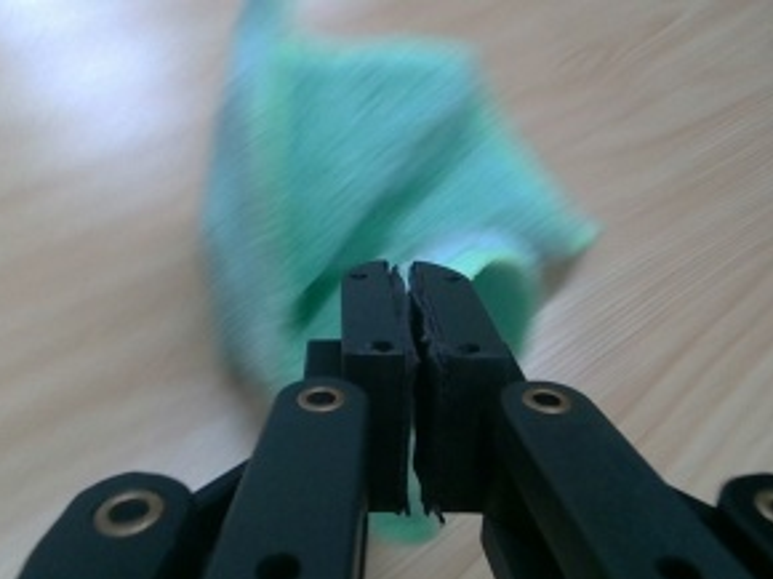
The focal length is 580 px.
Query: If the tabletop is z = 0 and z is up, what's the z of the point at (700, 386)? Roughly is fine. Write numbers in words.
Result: Zero centimetres
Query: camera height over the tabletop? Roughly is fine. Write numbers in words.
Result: Nineteen centimetres
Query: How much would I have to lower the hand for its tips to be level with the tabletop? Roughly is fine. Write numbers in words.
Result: Nine centimetres
